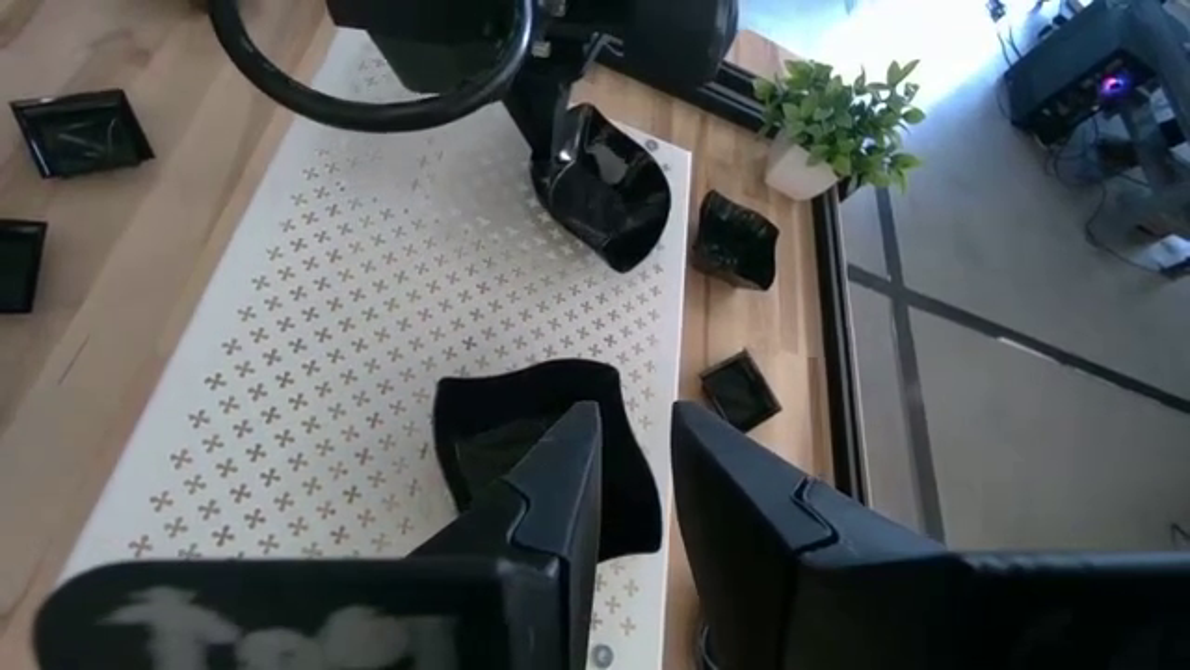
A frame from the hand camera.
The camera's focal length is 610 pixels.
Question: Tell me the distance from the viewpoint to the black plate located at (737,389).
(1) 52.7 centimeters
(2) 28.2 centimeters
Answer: 1

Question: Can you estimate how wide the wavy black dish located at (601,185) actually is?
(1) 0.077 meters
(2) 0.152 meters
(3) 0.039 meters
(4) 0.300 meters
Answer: 1

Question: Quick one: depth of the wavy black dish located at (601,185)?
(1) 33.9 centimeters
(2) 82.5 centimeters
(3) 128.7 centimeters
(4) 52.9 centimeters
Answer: 1

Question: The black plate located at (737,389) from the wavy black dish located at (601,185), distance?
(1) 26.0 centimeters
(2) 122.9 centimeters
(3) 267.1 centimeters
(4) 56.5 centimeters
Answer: 1

